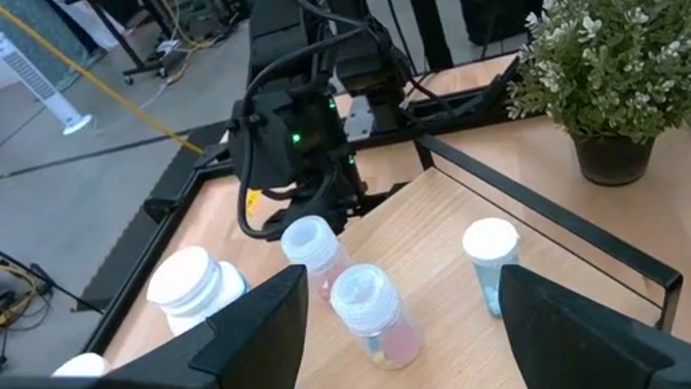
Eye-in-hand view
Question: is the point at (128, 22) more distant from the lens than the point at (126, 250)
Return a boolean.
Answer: True

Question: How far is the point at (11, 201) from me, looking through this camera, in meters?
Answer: 3.59m.

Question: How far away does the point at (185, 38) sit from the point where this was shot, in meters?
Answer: 4.76m.

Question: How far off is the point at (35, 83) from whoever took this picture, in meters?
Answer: 4.03m.

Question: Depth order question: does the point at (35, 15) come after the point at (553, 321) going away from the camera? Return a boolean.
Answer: True

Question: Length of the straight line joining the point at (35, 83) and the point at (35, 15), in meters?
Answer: 1.15m.

